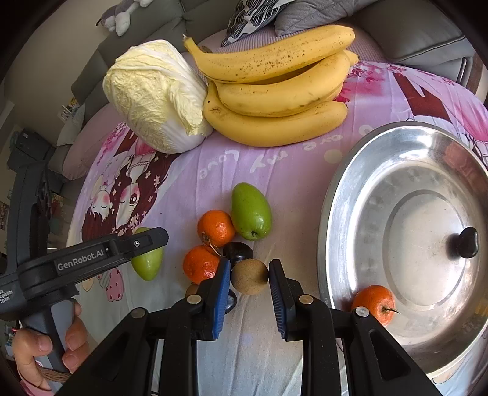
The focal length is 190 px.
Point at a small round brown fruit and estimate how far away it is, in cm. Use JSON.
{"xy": [249, 273], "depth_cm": 11.7}
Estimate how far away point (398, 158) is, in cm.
13.7
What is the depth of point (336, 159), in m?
0.17
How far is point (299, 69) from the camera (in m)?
0.15
